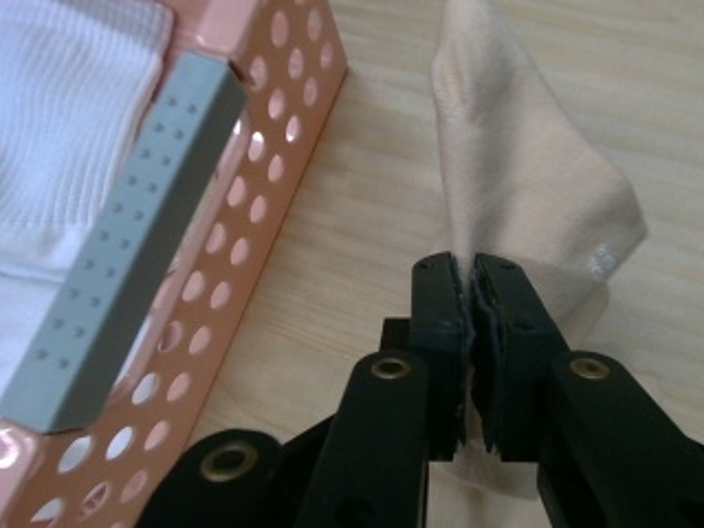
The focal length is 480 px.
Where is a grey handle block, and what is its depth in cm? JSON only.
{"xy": [111, 254], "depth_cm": 9.0}
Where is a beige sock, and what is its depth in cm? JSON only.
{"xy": [529, 188], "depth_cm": 13.1}
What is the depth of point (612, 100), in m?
0.176
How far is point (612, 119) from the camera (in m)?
0.175
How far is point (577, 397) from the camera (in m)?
0.064
